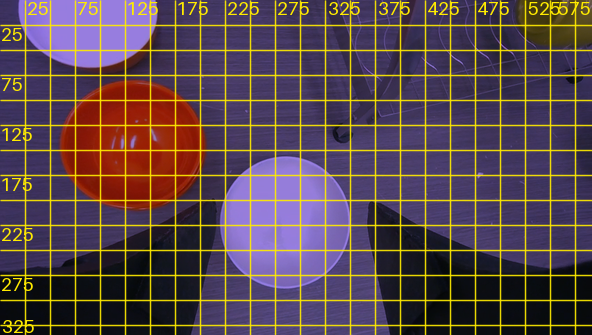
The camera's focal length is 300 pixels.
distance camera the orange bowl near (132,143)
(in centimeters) The depth is 27.8 cm.
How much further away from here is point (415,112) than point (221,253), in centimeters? Estimated 7.2 cm.
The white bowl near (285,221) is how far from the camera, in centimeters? That's 31.6 cm.
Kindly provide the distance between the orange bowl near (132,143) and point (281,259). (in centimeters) approx 17.7 cm
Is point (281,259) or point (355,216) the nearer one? point (281,259)
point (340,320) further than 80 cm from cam nope
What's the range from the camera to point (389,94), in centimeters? The camera is 24.3 cm from point (389,94).
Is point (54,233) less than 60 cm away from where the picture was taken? yep
